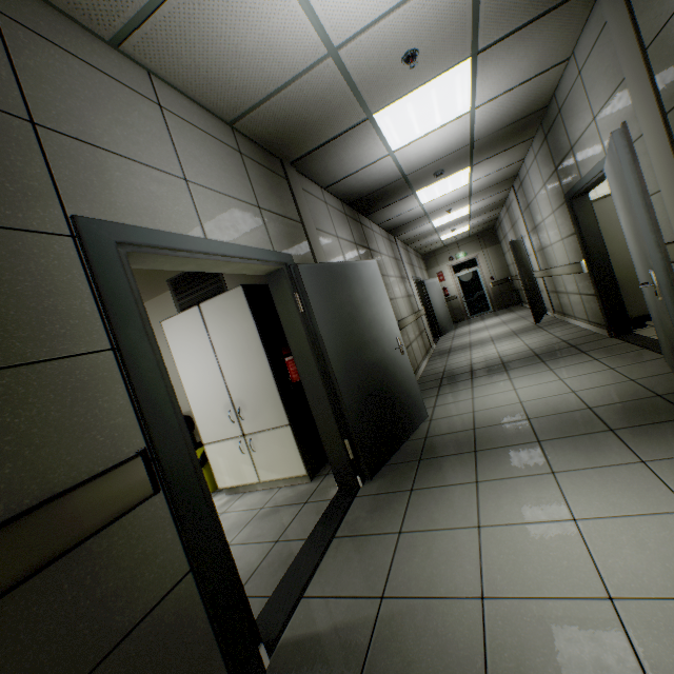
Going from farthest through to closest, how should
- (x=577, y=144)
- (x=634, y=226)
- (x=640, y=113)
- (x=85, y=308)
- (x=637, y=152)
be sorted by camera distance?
(x=577, y=144), (x=637, y=152), (x=640, y=113), (x=634, y=226), (x=85, y=308)

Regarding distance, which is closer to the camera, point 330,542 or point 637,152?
point 330,542

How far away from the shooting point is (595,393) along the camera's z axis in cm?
328

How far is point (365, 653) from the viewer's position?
149 centimetres

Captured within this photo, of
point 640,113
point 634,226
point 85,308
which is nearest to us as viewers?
point 85,308

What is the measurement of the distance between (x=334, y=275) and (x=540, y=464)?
233 centimetres

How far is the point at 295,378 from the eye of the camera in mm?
3160

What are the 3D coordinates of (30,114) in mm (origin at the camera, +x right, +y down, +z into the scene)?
(-1256, -911, 1379)

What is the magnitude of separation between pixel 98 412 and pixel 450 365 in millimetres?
6244

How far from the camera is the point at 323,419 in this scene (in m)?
3.00

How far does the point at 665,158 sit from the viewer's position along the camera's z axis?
8.46 feet

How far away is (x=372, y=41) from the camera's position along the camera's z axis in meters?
2.45

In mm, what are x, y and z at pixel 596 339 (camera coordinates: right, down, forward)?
(3900, 40, 5062)

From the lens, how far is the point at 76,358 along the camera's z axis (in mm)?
1264

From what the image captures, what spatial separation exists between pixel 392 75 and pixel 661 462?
344 cm

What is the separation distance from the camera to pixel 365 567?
201 centimetres

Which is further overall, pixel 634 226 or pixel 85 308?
pixel 634 226

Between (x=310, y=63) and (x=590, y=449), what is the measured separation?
3442mm

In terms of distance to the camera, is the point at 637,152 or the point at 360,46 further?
the point at 637,152

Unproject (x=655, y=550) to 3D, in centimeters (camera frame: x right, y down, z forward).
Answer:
(143, 96, 151)

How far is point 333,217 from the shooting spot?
4.71m

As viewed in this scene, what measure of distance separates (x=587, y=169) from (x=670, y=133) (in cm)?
166

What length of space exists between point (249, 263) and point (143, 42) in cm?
134
